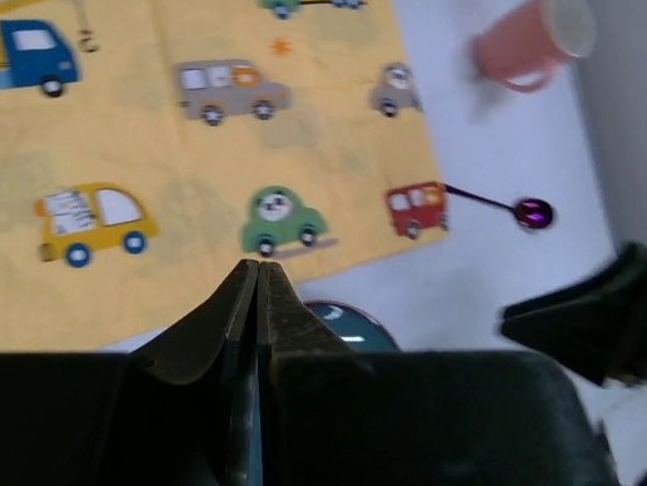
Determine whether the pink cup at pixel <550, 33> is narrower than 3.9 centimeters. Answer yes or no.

no

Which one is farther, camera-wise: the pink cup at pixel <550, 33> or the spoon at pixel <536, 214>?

the spoon

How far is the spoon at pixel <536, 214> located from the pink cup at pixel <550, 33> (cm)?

21.1 centimeters

